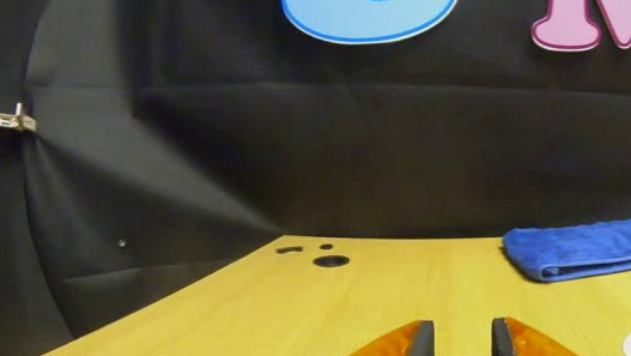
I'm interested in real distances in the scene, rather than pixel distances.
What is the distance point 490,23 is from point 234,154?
50.1 centimetres

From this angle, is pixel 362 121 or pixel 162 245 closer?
pixel 362 121

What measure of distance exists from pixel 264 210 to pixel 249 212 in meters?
0.03

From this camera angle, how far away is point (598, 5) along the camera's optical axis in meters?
0.43

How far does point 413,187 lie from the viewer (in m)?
0.64

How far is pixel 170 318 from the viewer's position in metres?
0.37

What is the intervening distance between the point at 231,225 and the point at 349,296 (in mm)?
352

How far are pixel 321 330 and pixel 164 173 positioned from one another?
474 mm

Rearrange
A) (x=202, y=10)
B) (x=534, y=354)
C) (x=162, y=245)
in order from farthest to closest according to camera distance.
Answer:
(x=162, y=245) > (x=202, y=10) > (x=534, y=354)

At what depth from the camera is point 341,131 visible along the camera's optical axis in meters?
0.63

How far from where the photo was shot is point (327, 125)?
63.2 cm

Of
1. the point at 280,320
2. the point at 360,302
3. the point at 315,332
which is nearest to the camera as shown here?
the point at 315,332

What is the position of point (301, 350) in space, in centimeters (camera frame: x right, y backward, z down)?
(-2.6, -31.3, 17.1)

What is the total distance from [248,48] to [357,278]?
444mm

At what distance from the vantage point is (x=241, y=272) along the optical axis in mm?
544

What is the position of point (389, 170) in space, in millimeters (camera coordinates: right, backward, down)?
(124, -634, -14)

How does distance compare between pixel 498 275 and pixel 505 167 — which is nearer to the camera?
pixel 498 275

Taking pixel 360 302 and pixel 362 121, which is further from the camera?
pixel 362 121

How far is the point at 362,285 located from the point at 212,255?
1.188 feet

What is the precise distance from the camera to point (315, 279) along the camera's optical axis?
510 mm

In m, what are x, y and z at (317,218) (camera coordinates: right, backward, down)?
(0.002, -0.706, 0.084)

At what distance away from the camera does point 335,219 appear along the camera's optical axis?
697mm

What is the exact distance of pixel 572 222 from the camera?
1.901 ft
